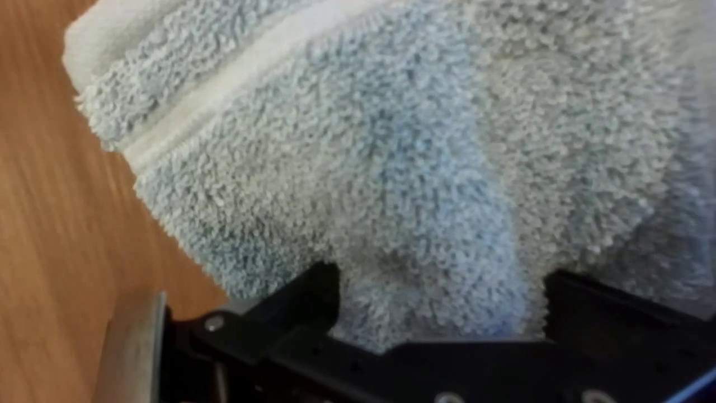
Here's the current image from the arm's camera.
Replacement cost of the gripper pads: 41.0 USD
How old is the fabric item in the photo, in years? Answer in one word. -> Unknown
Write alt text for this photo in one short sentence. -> A close-up of a pale blue-grey towel on a brown wooden surface, with a black gripper at the bottom edge.
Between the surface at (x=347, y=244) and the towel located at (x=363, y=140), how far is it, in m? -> About 0.032m.
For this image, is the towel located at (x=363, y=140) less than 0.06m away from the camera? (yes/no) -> no
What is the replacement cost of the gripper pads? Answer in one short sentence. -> The replacement cost of the gripper pads is 41.0 USD.
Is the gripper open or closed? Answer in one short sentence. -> The gripper is open, with its fingers spread apart.
